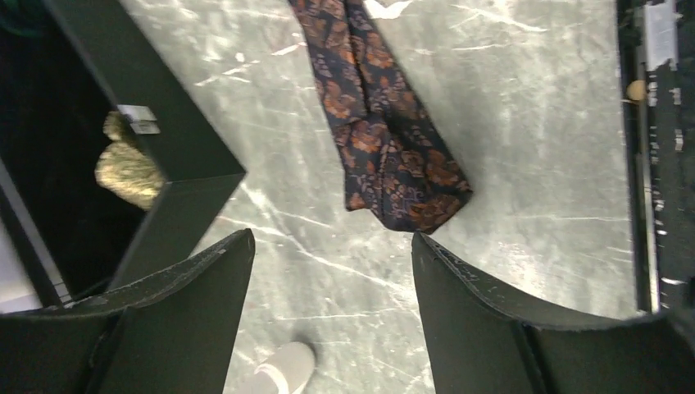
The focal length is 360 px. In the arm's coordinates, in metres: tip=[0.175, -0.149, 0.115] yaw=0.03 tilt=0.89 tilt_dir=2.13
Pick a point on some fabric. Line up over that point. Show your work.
Fabric: pixel (406, 182)
Where the gripper would land: (399, 215)
Gap right in the image ≈ 0.005 m
Gap up in the image ≈ 0.020 m
Image right, in the arm's axes = (cos(yaw), sin(yaw)) = (cos(0.03), sin(0.03)) = (1.000, 0.030)
Image up, in the arm's axes = (-sin(yaw), cos(yaw)) = (-0.030, 1.000)
Move = gap right · image right + gap up · image up = 0.005 · (1.000, 0.030) + 0.020 · (-0.030, 1.000) = (0.004, 0.020) m
Goal = tip + move = (0.175, -0.149) + (0.004, 0.020) = (0.179, -0.129) m
Distance to move = √(0.004² + 0.020²) = 0.02040 m
Lined up before moving (within 0.02 m)? 0.02040 ≥ 0.02, so no
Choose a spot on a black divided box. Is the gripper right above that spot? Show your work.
Black divided box: pixel (107, 249)
Where the gripper would land: (399, 215)
Gap right in the image ≈ -0.308 m
Gap up in the image ≈ -0.067 m
Image right, in the arm's axes = (cos(yaw), sin(yaw)) = (cos(0.03), sin(0.03)) = (1.000, 0.030)
Image up, in the arm's axes = (-sin(yaw), cos(yaw)) = (-0.030, 1.000)
Move = gap right · image right + gap up · image up = -0.308 · (1.000, 0.030) + (-0.067) · (-0.030, 1.000) = (-0.306, -0.076) m
Goal = tip + move = (0.175, -0.149) + (-0.306, -0.076) = (-0.131, -0.225) m
Distance to move = √((-0.306)² + (-0.076)²) = 0.315 m
Lined up (within 0.02 m)? 0.315 ≥ 0.02, so no
